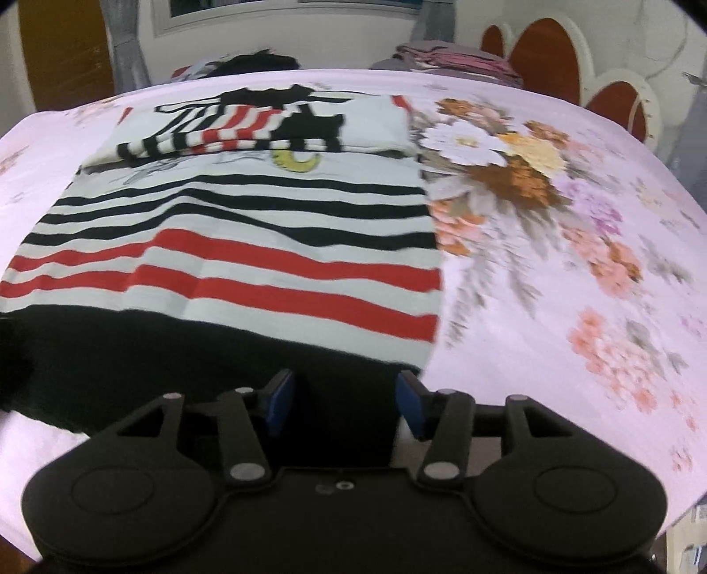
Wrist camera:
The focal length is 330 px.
Where along the depth axis is the point at <87, 371>, counting from the camera, in cm? Round it. -> 16 centimeters
So how far is the point at <467, 146> from the point at <590, 183>, in cm? Round it. -> 19 centimeters
How far does the point at <348, 85> lie from the point of view of this shot, in cm? Round it. -> 51 centimeters
Give me the range from the camera to the point at <176, 286>. (in cm) Round it. -> 20 centimeters
Depth reading at the point at <467, 146>, in cm? Round it. -> 37 centimeters
Ranking the point at <402, 510> and the point at <488, 320> by distance from the camera, which comes out farther? -> The point at <488, 320>
Please tell me the depth of the point at <590, 183> as seen from the camera. (in cm) Round it. -> 35 centimeters
